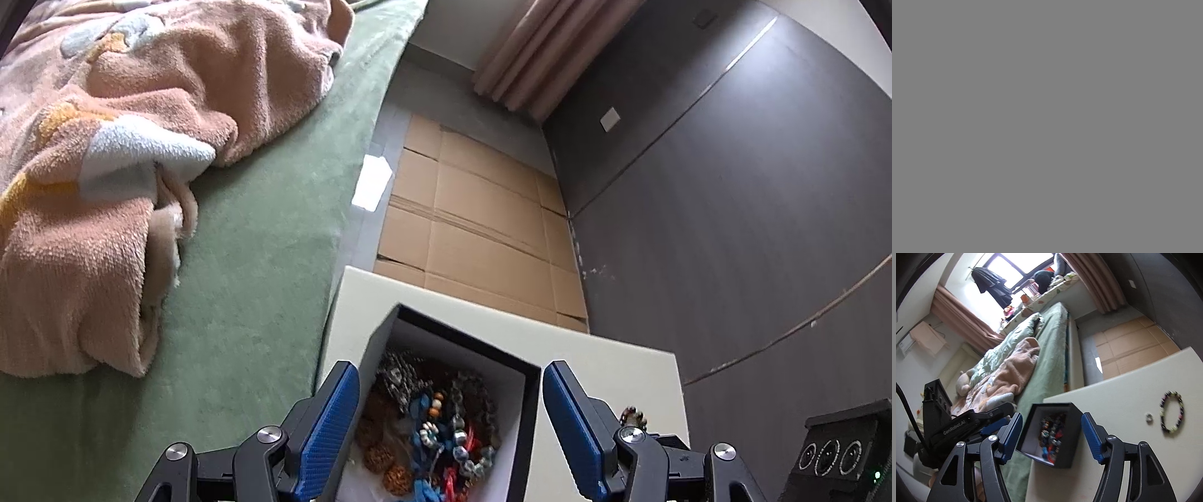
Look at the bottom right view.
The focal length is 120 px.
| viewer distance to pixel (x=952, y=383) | 158.8 centimetres |
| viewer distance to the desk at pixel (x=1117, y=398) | 20.6 centimetres |
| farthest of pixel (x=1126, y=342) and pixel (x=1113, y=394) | pixel (x=1126, y=342) |
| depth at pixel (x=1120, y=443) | 6.6 centimetres |
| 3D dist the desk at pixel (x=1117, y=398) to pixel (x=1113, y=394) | 1.4 centimetres |
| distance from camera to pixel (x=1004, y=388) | 43.6 centimetres |
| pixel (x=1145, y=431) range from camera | 13.6 centimetres |
